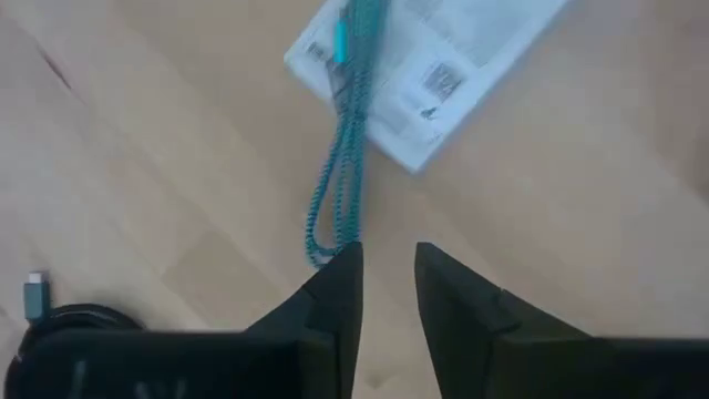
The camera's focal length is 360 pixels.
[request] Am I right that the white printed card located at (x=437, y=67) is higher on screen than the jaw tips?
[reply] Yes.
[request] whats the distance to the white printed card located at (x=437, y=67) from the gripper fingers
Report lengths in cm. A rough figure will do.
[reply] The gap is 9 cm.
